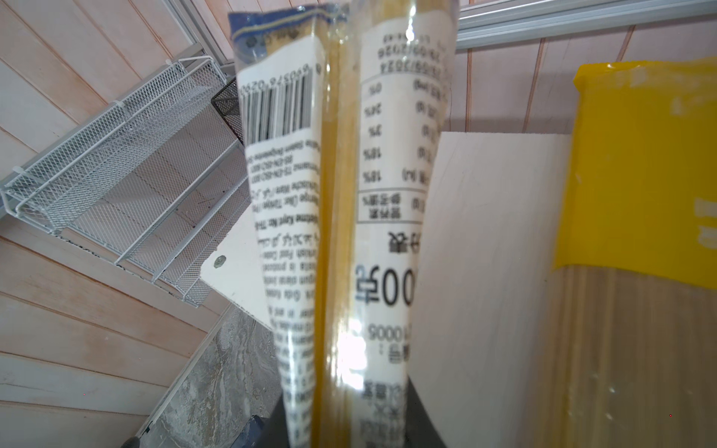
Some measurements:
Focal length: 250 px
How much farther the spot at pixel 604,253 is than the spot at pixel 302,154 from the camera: 4 cm.
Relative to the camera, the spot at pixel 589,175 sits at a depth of 12 cm.
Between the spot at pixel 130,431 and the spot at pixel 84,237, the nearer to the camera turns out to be the spot at pixel 84,237.
